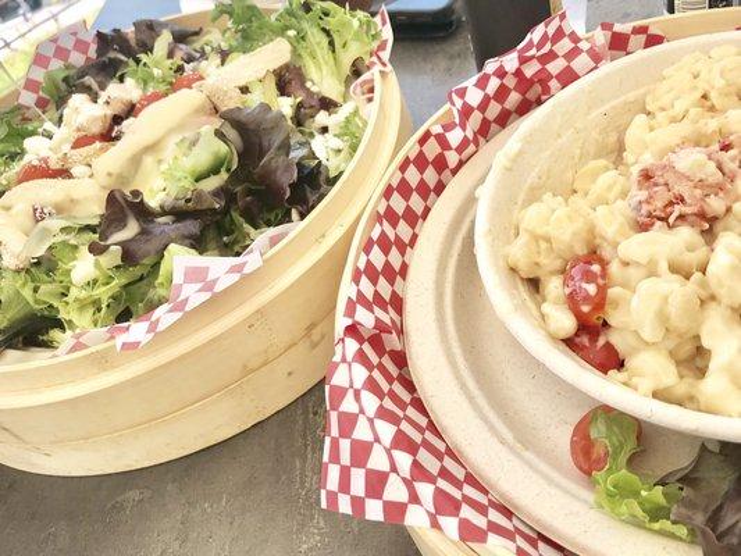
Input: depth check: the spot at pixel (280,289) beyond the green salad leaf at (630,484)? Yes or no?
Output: yes
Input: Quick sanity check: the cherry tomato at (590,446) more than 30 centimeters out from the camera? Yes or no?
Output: yes
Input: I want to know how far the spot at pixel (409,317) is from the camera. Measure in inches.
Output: roughly 21.0 inches
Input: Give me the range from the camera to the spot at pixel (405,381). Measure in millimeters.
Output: roughly 520 millimeters
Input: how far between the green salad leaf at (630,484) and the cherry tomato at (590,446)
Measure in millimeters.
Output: roughly 30 millimeters
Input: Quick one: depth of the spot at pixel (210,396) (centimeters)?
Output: roughly 59.3 centimeters
